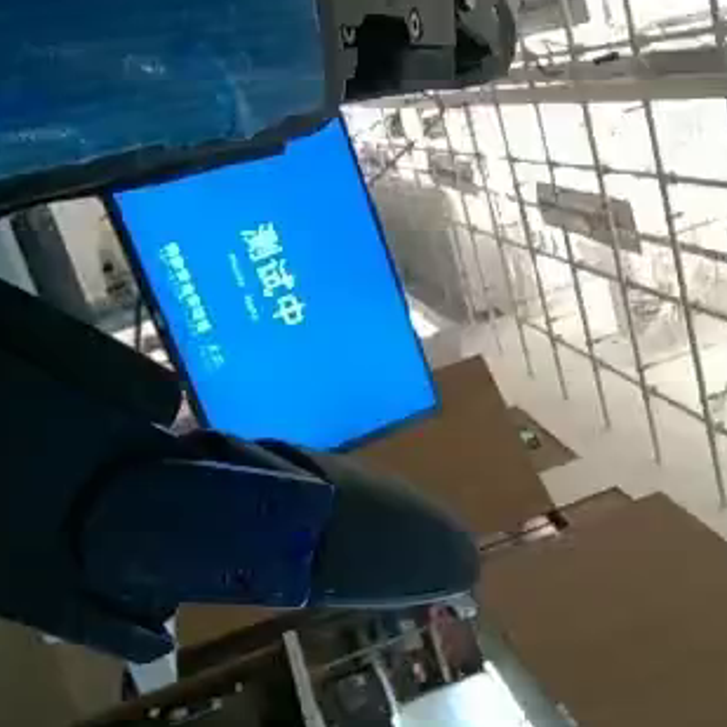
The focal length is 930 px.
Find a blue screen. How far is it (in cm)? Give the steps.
Location: (278, 307)
Edge pixels: (169, 341), (394, 263)
Apparent size = √((394 − 169)² + (341 − 263)²) = 238 px
Actual size ≈ 32.1 cm
Depth = focal length × actual size ÷ apparent size = 930 × 32.1 ÷ 238 = 125.4 cm
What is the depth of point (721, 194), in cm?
414.5
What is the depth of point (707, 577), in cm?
319.7
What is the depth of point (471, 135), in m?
5.93
